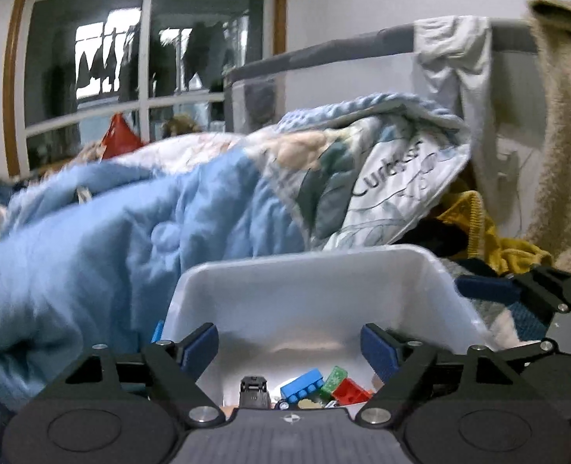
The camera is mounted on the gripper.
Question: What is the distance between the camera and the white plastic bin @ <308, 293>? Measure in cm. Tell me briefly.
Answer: The camera is 32 cm from the white plastic bin @ <308, 293>.

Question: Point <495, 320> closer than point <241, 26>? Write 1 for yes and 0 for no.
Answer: 1

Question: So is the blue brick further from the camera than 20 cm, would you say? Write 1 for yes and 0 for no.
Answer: 1

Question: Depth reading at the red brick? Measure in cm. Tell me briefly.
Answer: The camera is 27 cm from the red brick.

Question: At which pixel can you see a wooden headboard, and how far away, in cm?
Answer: No wooden headboard in view, so I can't say.

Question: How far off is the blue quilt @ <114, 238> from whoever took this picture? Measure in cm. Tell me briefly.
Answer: The depth is 26 cm.

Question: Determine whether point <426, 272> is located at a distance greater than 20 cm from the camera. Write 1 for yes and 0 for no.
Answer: 1

